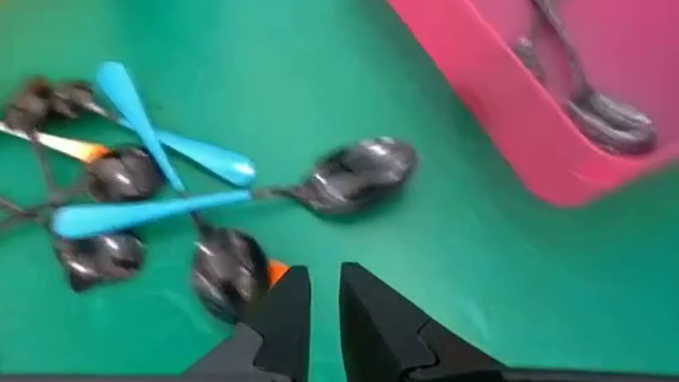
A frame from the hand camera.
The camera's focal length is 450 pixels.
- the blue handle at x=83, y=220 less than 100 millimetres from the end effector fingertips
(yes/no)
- no
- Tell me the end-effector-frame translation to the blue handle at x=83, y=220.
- left 12 centimetres, down 4 centimetres, forward 14 centimetres
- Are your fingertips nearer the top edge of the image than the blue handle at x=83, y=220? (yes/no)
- no
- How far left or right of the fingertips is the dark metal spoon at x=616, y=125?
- right 17 centimetres
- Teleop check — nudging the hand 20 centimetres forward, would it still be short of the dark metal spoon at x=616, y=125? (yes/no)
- no
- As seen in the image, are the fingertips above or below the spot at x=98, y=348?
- above
